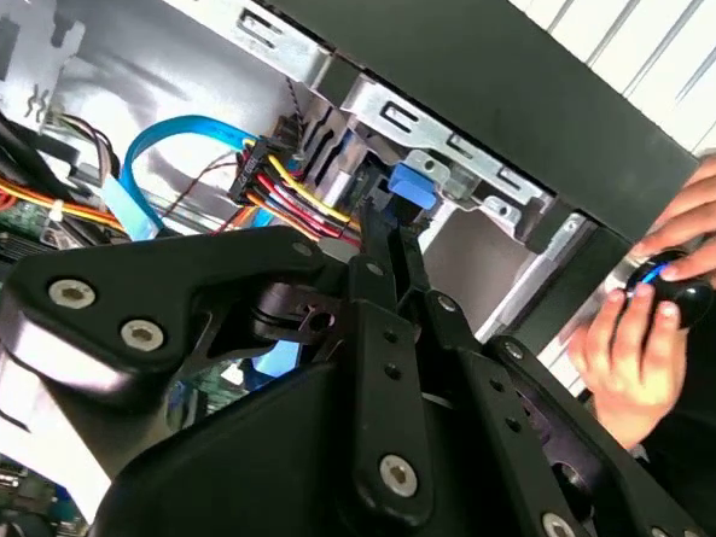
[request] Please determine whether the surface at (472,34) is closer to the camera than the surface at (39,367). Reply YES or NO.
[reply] NO.
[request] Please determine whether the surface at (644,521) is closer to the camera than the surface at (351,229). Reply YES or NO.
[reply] YES.
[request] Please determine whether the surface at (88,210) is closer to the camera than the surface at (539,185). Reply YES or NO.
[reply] NO.
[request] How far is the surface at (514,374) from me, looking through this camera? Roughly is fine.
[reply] The surface at (514,374) appears at a camera distance of 11 cm.
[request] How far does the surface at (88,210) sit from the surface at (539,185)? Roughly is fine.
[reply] Measured in 3D, the distance from the surface at (539,185) to the surface at (88,210) is 19 cm.
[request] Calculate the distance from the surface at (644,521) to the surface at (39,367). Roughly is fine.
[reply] The straight-line distance between the surface at (644,521) and the surface at (39,367) is 10 cm.
